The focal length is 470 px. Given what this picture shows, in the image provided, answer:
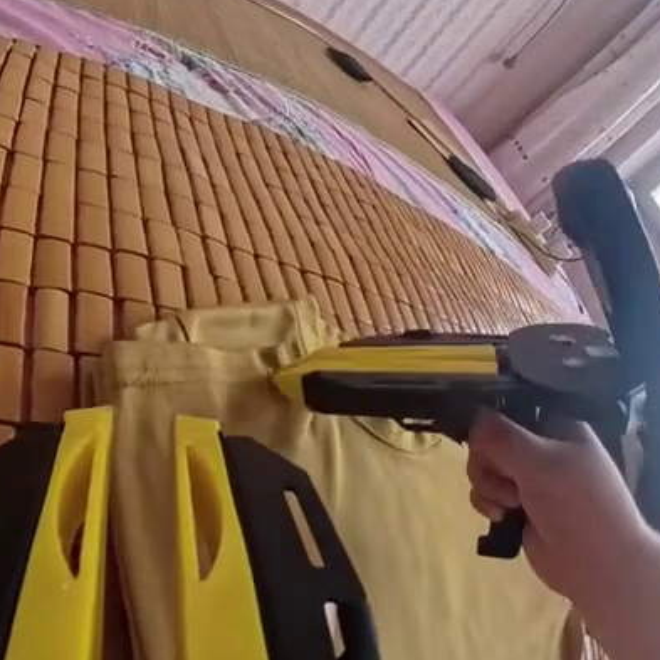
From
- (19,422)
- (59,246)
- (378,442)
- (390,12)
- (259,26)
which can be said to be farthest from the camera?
(390,12)

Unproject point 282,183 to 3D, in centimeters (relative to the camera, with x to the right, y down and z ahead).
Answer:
(-4.4, -15.7, 50.7)

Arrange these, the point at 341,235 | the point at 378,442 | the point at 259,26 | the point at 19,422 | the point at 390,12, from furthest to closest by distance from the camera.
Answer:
the point at 390,12 > the point at 259,26 > the point at 341,235 > the point at 378,442 > the point at 19,422

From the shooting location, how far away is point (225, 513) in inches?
3.31

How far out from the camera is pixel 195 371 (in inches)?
10.00

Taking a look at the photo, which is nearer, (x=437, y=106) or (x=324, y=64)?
(x=324, y=64)

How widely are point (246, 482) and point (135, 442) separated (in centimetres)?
13.1

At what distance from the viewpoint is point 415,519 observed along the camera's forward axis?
1.097ft

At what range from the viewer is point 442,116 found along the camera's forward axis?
1.727m

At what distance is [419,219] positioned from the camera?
0.747 m

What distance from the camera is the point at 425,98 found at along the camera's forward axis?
1756 millimetres

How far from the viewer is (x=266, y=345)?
1.020 feet

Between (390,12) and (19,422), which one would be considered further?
(390,12)

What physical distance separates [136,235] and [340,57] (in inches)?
41.27

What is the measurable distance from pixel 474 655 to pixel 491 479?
7.38 inches

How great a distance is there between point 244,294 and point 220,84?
1.300ft

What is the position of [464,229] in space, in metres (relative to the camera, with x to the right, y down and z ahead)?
(0.257, -0.189, 0.903)

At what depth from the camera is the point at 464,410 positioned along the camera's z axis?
218mm

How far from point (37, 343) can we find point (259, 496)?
17.8cm

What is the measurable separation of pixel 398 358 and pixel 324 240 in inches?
10.42

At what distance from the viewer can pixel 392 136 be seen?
0.977 metres

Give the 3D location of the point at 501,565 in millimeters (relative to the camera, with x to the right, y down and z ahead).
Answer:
(165, 195, 388)

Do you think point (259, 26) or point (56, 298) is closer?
point (56, 298)
